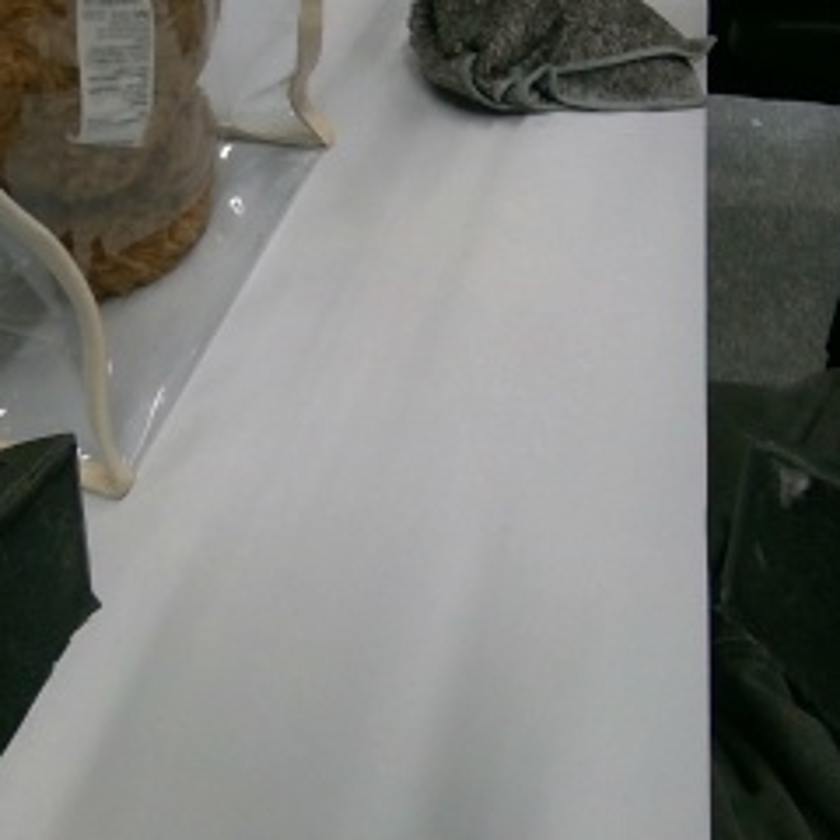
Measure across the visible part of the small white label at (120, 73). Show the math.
Actual span ≈ 2.3 cm
Endpoints: (83, 72), (153, 74)
Apparent span = √((153 − 83)² + (74 − 72)²) = 70 px
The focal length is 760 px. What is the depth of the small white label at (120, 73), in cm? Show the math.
Depth = focal length × actual span / apparent span = 760 × 2.3 / 70 = 25.0 cm
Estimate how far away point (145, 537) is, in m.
0.274
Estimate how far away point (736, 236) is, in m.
1.331
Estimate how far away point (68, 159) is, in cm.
28.6
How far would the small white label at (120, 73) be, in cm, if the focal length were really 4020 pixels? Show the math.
Depth = focal length × actual span / apparent span = 4020 × 2.3 / 70 = 132.1 cm
